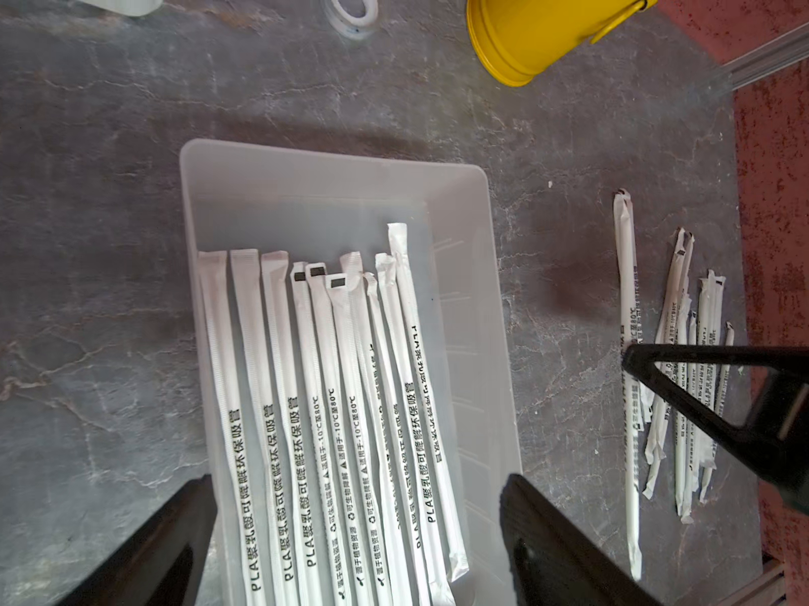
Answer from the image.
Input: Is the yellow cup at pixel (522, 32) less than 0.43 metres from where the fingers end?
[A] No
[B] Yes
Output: [B] Yes
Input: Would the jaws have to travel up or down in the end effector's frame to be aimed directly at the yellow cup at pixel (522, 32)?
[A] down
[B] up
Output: [B] up
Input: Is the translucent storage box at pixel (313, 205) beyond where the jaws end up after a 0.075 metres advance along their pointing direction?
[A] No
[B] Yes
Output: [B] Yes
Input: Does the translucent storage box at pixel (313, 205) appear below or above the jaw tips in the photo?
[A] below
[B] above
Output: [B] above
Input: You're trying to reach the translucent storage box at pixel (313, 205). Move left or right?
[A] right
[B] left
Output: [B] left
